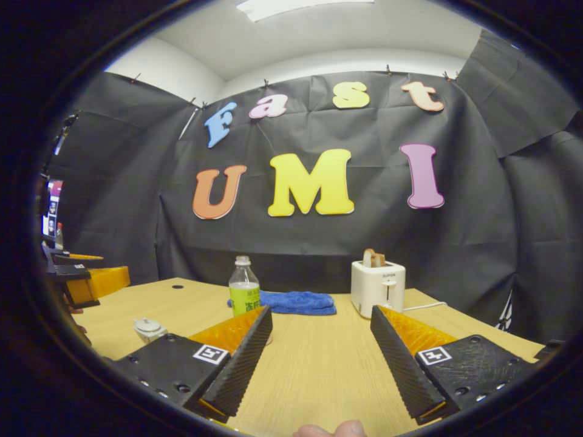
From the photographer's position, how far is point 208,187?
98.9cm

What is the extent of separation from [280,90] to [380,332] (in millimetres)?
1404

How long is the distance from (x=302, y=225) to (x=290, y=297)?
1.033ft

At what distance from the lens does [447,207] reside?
1.853ft

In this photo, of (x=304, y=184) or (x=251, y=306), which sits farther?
(x=304, y=184)

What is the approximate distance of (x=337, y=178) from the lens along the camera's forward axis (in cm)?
75.0

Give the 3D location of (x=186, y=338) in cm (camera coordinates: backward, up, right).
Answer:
(-7.3, -7.1, -6.1)

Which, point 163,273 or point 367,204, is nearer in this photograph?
point 367,204

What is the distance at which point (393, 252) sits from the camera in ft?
2.08

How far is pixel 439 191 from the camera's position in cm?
58.3

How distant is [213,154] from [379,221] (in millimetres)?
997

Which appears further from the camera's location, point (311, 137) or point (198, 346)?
point (311, 137)

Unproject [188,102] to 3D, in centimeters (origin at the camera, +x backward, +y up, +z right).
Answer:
(-129.3, 119.8, -101.6)

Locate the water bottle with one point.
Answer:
[244,293]

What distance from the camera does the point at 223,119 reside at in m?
1.12

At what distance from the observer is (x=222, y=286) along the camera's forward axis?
0.83m

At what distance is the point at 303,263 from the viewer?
733 millimetres

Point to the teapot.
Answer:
(148, 328)

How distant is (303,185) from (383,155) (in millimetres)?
364
